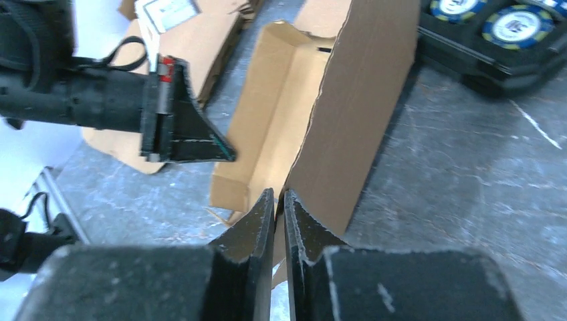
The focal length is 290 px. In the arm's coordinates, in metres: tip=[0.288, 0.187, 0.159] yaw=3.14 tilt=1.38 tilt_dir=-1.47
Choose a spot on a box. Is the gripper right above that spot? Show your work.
Box: at (284, 140)
Where the gripper would land: (357, 243)
Error right in the picture ≈ -0.064 m
Error up in the picture ≈ 0.118 m
Picture right, in the arm's axes = (cos(yaw), sin(yaw)) = (cos(3.14), sin(3.14)) = (-1.000, 0.002)
Picture up, in the arm's axes = (-sin(yaw), cos(yaw)) = (-0.002, -1.000)
Move = error right × picture right + error up × picture up = -0.064 × (-1.000, 0.002) + 0.118 × (-0.002, -1.000) = (0.064, -0.118) m
Target = tip + move = (0.288, 0.187) + (0.064, -0.118) = (0.352, 0.069) m
Length of the move = √(0.064² + (-0.118)²) = 0.134 m
Lined up (within 0.02 m)? 0.134 ≥ 0.02, so no
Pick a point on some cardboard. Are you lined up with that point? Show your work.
Cardboard: at (205, 51)
Where the gripper would land: (357, 243)
Error right in the picture ≈ -0.204 m
Error up in the picture ≈ 0.322 m
Picture right, in the arm's axes = (cos(yaw), sin(yaw)) = (cos(3.14), sin(3.14)) = (-1.000, 0.002)
Picture up, in the arm's axes = (-sin(yaw), cos(yaw)) = (-0.002, -1.000)
Move = error right × picture right + error up × picture up = -0.204 × (-1.000, 0.002) + 0.322 × (-0.002, -1.000) = (0.203, -0.322) m
Target = tip + move = (0.288, 0.187) + (0.203, -0.322) = (0.491, -0.135) m
Length of the move = √(0.203² + (-0.322)²) = 0.381 m
Lined up (within 0.02 m)? 0.381 ≥ 0.02, so no
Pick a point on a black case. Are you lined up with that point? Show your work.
Black case: at (503, 73)
Where the gripper would land: (357, 243)
Error right in the picture ≈ 0.136 m
Error up in the picture ≈ 0.097 m
Picture right, in the arm's axes = (cos(yaw), sin(yaw)) = (cos(3.14), sin(3.14)) = (-1.000, 0.002)
Picture up, in the arm's axes = (-sin(yaw), cos(yaw)) = (-0.002, -1.000)
Move = error right × picture right + error up × picture up = 0.136 × (-1.000, 0.002) + 0.097 × (-0.002, -1.000) = (-0.136, -0.097) m
Target = tip + move = (0.288, 0.187) + (-0.136, -0.097) = (0.152, 0.090) m
Length of the move = √((-0.136)² + (-0.097)²) = 0.167 m
Lined up (within 0.02 m)? 0.167 ≥ 0.02, so no
